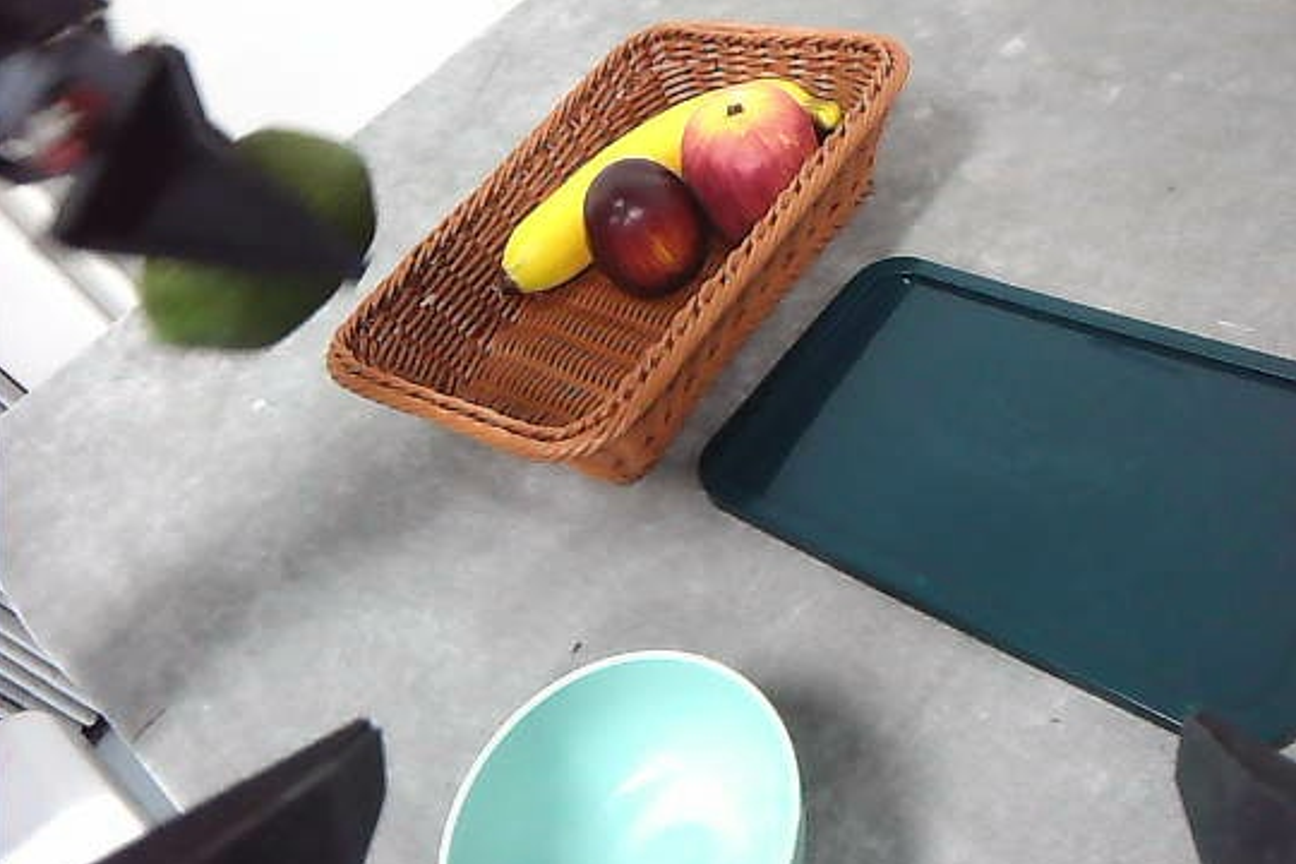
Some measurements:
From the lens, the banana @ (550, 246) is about 56.0 centimeters away.
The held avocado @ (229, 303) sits 35.2 centimeters from the camera.
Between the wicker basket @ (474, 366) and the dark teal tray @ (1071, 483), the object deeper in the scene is the wicker basket.
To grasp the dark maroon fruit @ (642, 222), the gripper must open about 6.6 centimeters.
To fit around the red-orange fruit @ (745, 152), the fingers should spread 6.8 centimeters.
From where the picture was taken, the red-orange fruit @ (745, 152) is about 51.9 centimeters away.
